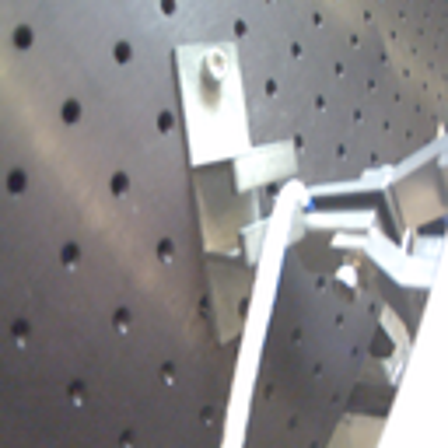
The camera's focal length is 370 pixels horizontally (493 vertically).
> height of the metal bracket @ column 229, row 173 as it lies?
It stands 1.1 in high.
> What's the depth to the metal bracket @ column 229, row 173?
Looks like 4.5 in.
